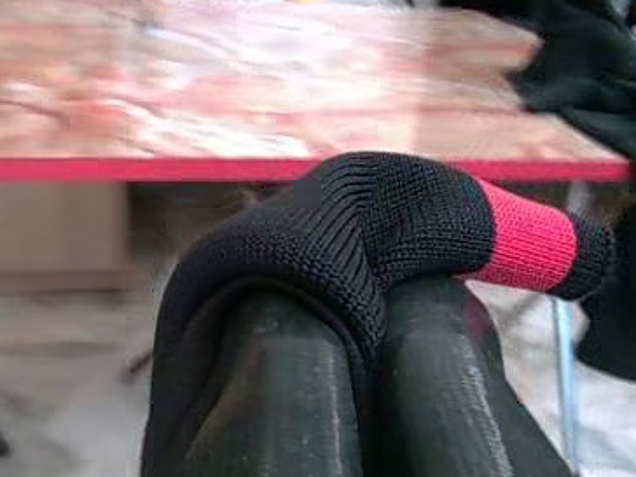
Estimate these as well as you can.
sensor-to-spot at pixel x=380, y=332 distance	3.1 inches.
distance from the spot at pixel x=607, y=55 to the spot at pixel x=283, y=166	16.6 inches.
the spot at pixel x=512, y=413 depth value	2.7 inches.
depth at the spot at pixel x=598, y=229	4.8 inches.
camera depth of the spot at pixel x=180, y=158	21.0 inches.
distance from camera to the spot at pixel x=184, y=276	3.5 inches.
